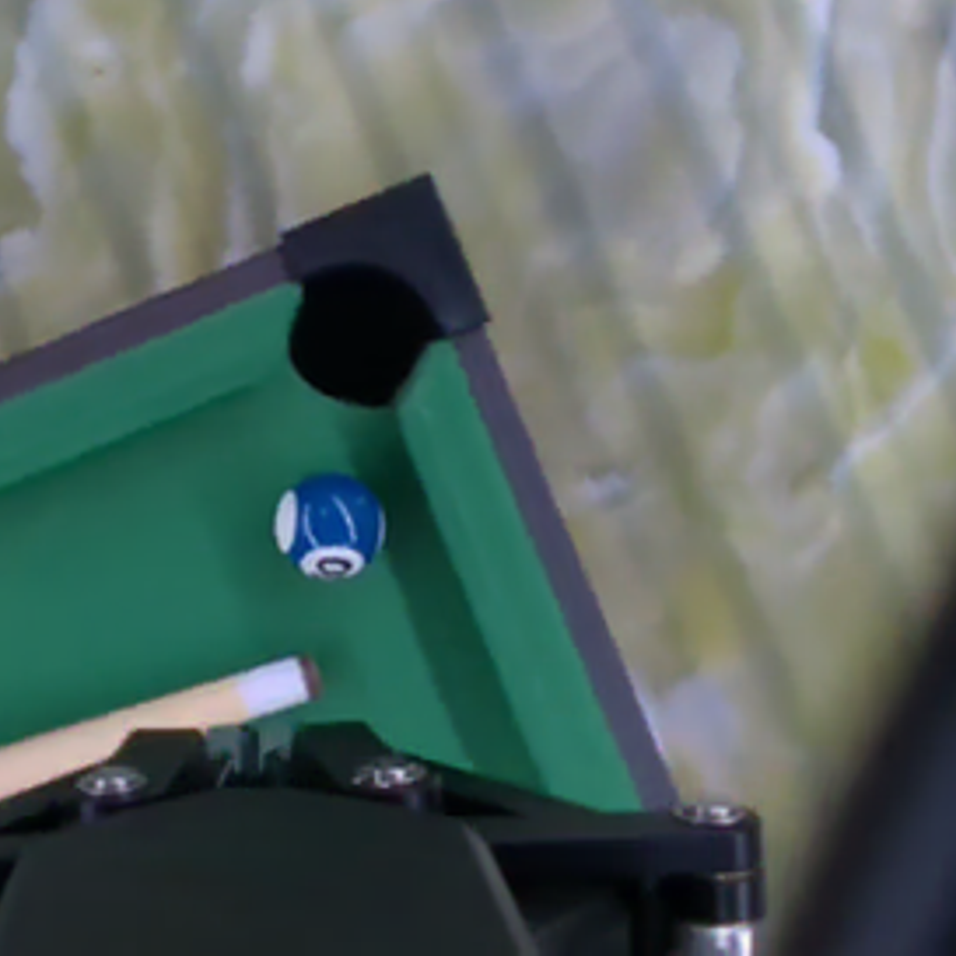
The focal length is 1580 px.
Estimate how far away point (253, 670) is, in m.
0.385
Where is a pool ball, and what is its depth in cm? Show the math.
Pixel: (330, 523)
Edges: (292, 488), (366, 562)
Size in the image = sqrt((366 - 292)^2 + (562 - 488)^2) = 105 px
Actual size ≈ 2.5 cm
Depth = focal length * actual size / size in the image = 1580 * 2.5 / 105 = 37.6 cm
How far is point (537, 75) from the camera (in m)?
0.450
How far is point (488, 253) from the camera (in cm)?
44.8
